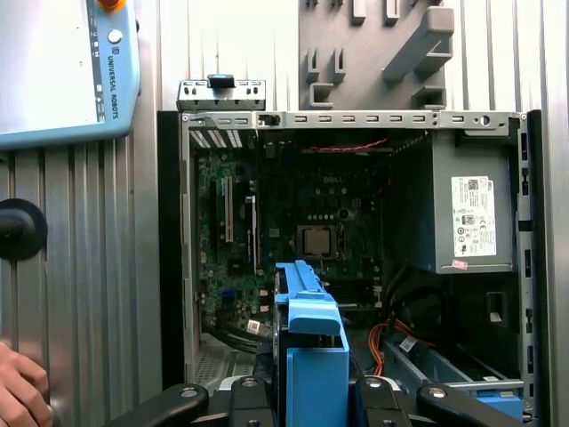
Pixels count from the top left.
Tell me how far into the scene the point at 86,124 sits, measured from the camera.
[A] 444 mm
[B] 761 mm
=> A
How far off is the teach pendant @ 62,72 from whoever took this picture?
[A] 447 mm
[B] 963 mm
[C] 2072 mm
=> A
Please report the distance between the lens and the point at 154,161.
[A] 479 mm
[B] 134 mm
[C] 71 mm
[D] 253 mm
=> A
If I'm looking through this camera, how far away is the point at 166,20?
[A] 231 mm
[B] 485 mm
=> B
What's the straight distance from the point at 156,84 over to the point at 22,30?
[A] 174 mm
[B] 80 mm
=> A
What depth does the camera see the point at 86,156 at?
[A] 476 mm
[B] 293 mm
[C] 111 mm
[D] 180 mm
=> A
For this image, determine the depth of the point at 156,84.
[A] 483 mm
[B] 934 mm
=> A
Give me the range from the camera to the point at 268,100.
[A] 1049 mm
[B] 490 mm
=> B
